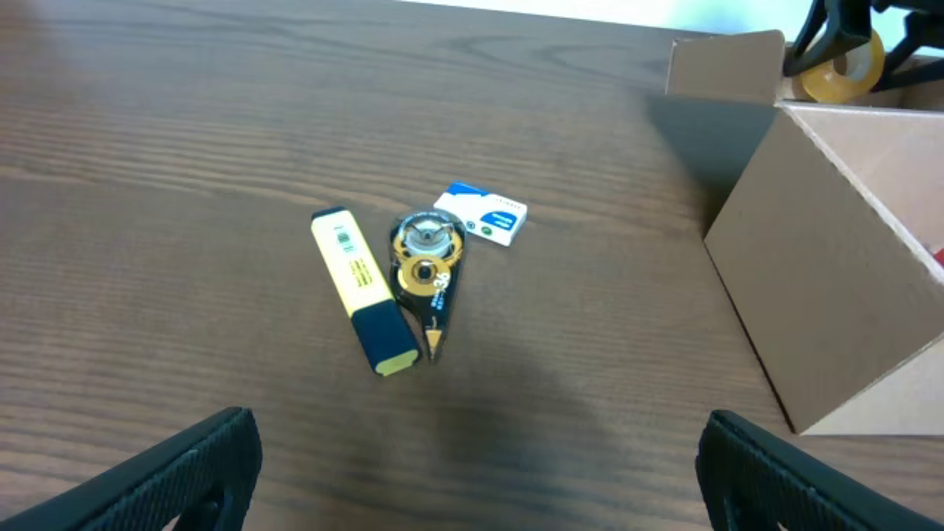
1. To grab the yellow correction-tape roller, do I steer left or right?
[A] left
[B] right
B
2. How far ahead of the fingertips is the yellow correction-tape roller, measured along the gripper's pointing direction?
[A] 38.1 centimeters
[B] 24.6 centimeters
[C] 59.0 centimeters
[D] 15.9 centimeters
B
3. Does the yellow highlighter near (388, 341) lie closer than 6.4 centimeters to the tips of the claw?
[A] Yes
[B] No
B
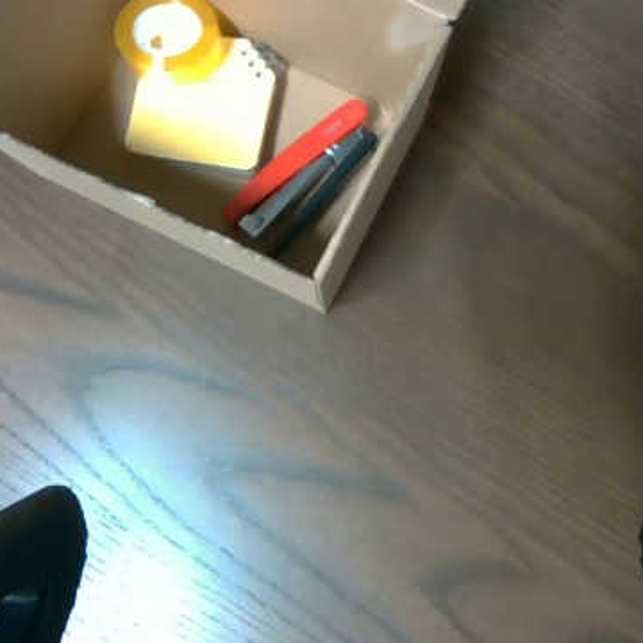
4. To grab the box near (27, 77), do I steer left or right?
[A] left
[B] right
A
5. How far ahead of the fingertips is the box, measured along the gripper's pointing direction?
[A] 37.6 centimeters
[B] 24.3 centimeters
B
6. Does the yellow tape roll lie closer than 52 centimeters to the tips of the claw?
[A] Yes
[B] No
A
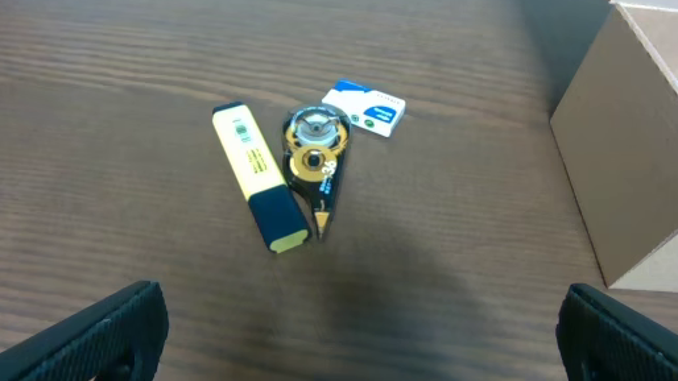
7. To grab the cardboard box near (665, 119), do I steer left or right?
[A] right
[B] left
A
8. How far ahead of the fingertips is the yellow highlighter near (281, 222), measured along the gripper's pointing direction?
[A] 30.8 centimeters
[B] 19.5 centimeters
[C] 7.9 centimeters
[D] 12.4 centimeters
D
